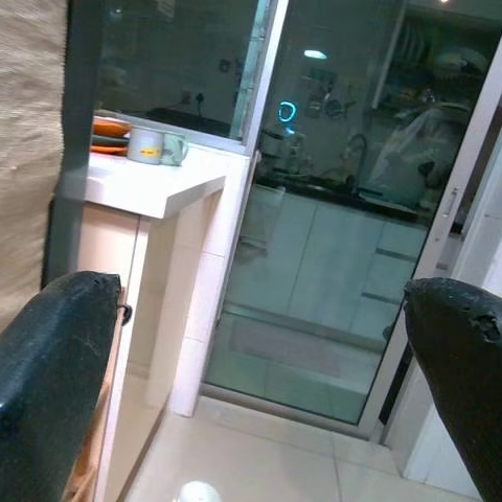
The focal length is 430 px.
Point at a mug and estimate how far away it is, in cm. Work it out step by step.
Position in the image: (144, 149)
Edges: (129, 142), (162, 148)
Apparent span = sqrt((162 - 129)^2 + (148 - 142)^2) = 34 px
Actual span ≈ 7.2 cm
Distance from the camera = focal length * actual span / apparent span = 430 * 7.2 / 34 = 91.1 cm
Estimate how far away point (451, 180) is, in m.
1.15
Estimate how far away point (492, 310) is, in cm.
7.3
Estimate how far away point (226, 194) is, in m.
1.09
